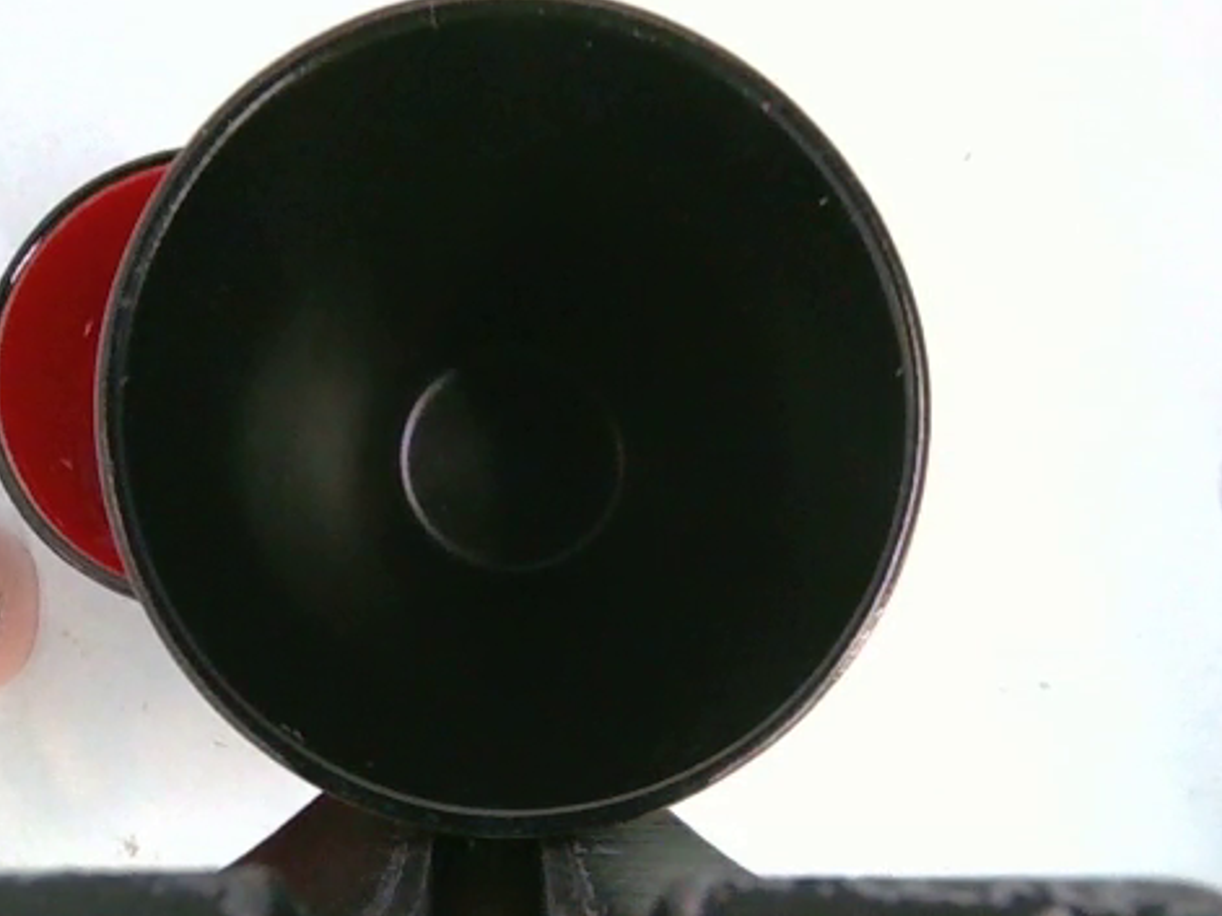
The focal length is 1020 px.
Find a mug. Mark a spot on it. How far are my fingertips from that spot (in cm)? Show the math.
Where the fingertips would meet: pixel (494, 704), depth ≈ 14.9 cm
Mug: pixel (512, 356), depth ≈ 14.7 cm
Ahead = object depth - fingertip depth = 14.7 - 14.9 = -0.2 cm
Right of the fingertips ≈ 0.3 cm
Down from the fingertips ≈ -5.1 cm
Total distance = √(ahead² + right² + down²) = √((-0.2)² + 0.3² + (-5.1)²) = 5.1 cm
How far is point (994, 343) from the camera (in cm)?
28.1
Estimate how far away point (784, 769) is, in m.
0.272
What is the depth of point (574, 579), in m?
0.144
